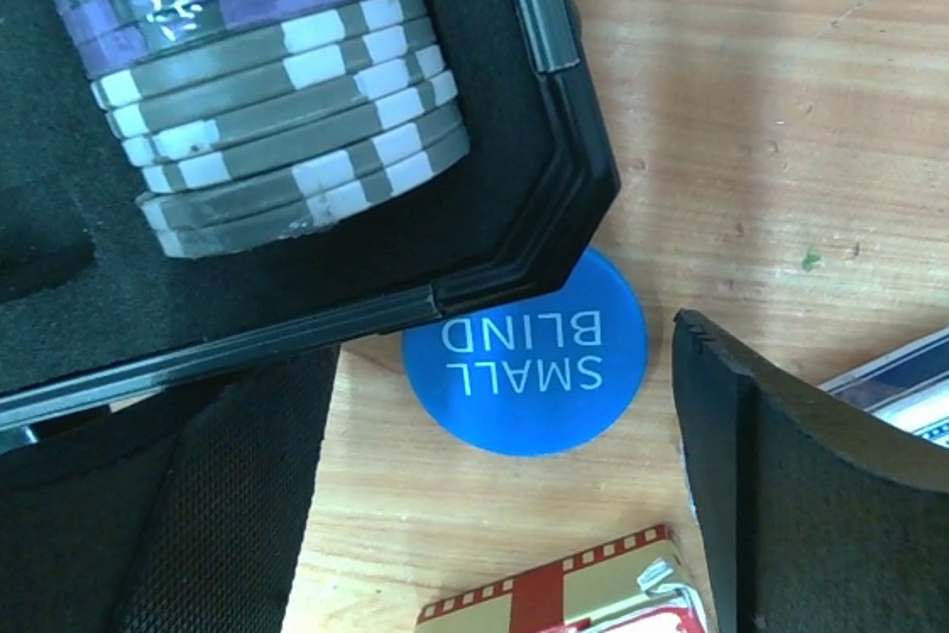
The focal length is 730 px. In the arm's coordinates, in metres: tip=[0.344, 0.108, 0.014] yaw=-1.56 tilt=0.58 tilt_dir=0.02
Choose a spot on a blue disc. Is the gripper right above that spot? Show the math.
Blue disc: pixel (523, 369)
Going straight down, the gripper lands at: (505, 330)
Error right in the picture ≈ 0.003 m
Error up in the picture ≈ -0.008 m
Picture right, in the arm's axes = (cos(yaw), sin(yaw)) = (cos(-1.56), sin(-1.56)) = (0.011, -1.000)
Picture up, in the arm's axes = (-sin(yaw), cos(yaw)) = (1.000, 0.011)
Move = error right × picture right + error up × picture up = 0.003 × (0.011, -1.000) + (-0.008) × (1.000, 0.011) = (-0.008, -0.003) m
New position = tip + move = (0.344, 0.108) + (-0.008, -0.003) = (0.336, 0.105) m
Distance to move = √((-0.008)² + (-0.003)²) = 0.009 m
Lined up (within 0.02 m)? 0.009 < 0.02, so yes
